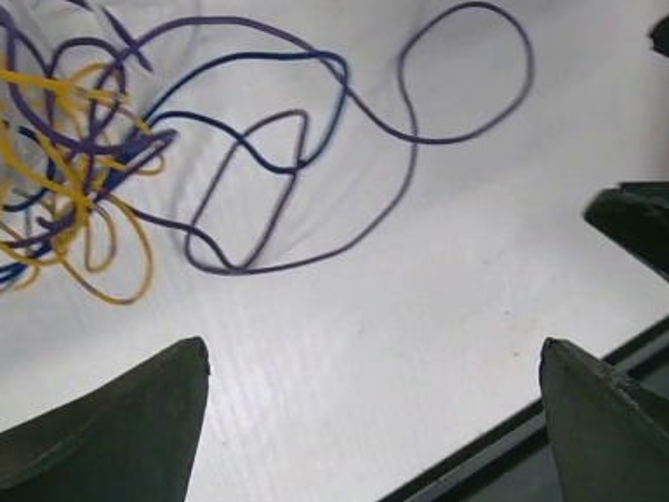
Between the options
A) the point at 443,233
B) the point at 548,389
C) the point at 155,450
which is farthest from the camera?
the point at 443,233

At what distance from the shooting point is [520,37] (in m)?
0.260

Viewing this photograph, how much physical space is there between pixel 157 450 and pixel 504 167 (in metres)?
0.207

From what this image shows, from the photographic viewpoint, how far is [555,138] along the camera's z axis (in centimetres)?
29.2

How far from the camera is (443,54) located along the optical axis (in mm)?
245

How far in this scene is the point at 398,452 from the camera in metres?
0.319

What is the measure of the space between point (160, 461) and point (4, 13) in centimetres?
12.0

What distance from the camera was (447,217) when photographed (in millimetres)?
277

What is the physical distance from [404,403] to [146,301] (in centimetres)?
13.6

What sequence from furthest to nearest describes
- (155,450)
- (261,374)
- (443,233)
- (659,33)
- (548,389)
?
1. (443,233)
2. (261,374)
3. (659,33)
4. (548,389)
5. (155,450)

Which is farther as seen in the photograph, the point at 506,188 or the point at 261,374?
the point at 506,188

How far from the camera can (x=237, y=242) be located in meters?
0.231

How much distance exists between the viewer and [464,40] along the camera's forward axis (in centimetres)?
24.8

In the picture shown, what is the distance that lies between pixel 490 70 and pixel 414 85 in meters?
0.036

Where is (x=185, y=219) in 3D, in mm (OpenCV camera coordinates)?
(-47, -10, 218)

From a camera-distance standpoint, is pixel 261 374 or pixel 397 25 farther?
pixel 261 374

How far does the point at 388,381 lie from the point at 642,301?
0.179 m

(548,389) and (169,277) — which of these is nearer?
(548,389)

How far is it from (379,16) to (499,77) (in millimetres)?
62

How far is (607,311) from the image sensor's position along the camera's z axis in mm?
367

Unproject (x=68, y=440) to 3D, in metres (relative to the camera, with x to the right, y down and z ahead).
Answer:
(-0.035, 0.025, 0.090)

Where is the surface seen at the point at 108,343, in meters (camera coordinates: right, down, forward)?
(-0.072, 0.029, 0.221)

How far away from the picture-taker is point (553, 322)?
0.344 meters
